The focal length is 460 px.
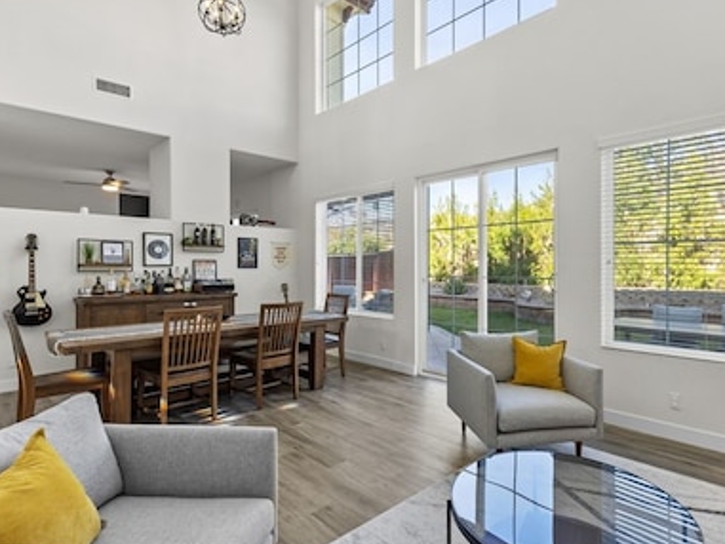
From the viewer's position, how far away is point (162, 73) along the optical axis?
6.10 metres

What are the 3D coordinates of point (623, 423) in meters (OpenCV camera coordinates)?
(2.10, 1.20, 3.52)

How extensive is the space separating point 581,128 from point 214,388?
3793 millimetres

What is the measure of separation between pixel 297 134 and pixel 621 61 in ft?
16.0

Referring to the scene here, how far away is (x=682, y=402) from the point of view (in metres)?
3.20

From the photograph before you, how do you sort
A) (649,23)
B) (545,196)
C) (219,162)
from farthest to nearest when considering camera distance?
(219,162) > (545,196) > (649,23)

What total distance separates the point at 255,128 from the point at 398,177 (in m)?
2.54

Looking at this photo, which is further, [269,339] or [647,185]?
[269,339]

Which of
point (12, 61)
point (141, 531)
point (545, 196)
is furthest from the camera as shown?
point (12, 61)

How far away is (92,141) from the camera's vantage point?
259 inches

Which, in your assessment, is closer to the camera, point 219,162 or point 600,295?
point 600,295

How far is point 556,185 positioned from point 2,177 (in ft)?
33.7

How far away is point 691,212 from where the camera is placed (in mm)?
3207

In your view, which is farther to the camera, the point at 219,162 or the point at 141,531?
the point at 219,162

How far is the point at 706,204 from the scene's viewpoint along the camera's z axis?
314 cm

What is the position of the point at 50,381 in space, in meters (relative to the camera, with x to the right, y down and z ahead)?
(-2.25, 0.79, 3.66)

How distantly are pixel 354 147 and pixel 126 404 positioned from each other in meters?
4.11

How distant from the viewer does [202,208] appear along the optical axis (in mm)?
6430

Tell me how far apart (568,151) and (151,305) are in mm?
4821

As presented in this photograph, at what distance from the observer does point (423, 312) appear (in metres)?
5.43

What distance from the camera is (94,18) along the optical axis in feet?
18.6

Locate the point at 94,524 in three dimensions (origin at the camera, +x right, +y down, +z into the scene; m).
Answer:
(-0.78, 0.75, 1.48)

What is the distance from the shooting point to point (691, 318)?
3227 millimetres
